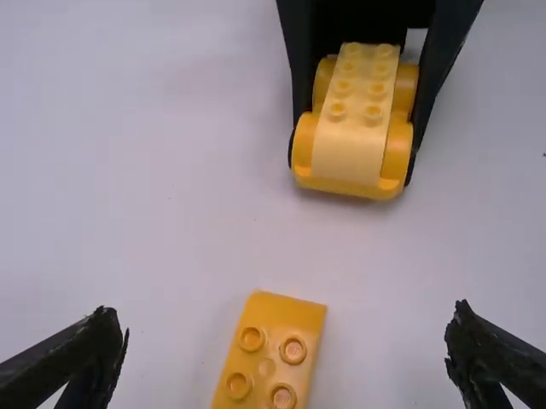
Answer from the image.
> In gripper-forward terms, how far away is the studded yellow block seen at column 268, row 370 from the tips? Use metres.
0.010 meters
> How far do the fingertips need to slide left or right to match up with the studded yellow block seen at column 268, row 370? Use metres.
left 0.005 meters
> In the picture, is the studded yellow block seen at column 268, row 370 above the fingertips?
no
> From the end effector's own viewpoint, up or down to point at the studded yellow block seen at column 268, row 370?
down
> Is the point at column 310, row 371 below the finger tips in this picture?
yes
